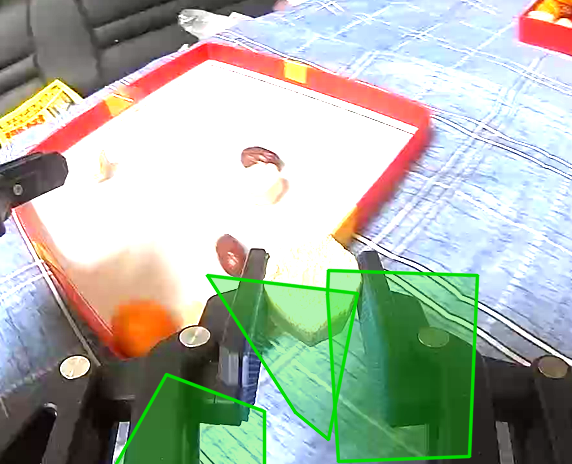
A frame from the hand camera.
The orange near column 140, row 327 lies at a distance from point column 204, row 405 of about 128 millimeters.
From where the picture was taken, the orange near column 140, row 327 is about 187 millimeters away.
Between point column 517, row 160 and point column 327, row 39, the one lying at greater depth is point column 327, row 39.
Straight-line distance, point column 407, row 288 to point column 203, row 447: 137 millimeters.
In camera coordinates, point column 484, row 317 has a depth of 195 millimeters.
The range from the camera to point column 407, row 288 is 214 millimeters.
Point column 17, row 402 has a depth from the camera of 59 millimeters.
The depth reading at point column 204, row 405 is 73 millimeters.
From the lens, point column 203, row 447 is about 172 millimeters away.
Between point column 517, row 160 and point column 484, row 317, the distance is 141 millimeters.
